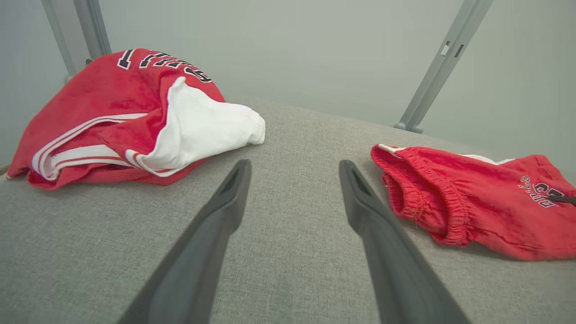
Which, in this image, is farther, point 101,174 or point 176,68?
point 176,68

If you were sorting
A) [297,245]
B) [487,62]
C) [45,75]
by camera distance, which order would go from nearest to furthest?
1. [297,245]
2. [45,75]
3. [487,62]

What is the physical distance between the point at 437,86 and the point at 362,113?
0.229m

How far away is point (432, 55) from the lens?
1.970 ft

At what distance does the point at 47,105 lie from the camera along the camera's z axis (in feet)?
0.757

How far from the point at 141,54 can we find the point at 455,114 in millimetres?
848

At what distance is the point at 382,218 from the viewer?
7.5 cm

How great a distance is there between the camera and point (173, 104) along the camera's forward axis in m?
0.214

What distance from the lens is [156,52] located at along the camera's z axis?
28.2 cm

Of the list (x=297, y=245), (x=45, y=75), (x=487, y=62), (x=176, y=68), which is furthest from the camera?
(x=487, y=62)

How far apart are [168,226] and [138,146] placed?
0.073 metres

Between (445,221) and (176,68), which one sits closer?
(445,221)

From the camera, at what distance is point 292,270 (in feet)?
0.582

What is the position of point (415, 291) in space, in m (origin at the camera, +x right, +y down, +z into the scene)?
(0.033, 0.035, 0.055)

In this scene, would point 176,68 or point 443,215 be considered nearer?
point 443,215

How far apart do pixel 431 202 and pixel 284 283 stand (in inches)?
6.27

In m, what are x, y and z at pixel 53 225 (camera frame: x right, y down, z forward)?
(-0.200, 0.060, 0.176)

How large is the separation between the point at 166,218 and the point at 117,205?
5.0cm

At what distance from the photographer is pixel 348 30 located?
1.923ft

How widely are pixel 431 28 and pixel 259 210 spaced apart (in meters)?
0.661

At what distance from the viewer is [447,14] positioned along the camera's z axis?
0.538 meters

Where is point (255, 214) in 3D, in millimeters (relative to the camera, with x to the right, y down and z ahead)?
(-31, 57, 210)

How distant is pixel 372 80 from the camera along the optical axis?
660mm
